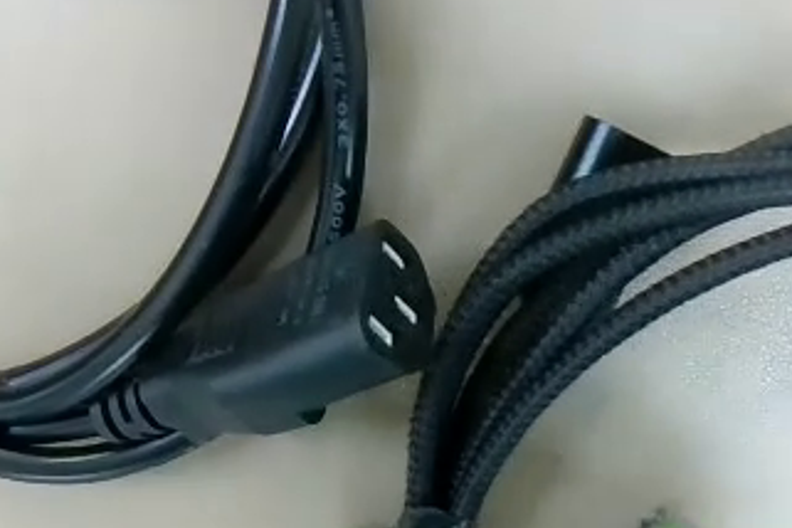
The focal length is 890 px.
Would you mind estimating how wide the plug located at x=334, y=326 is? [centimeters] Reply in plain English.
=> It measures about 2.1 cm.
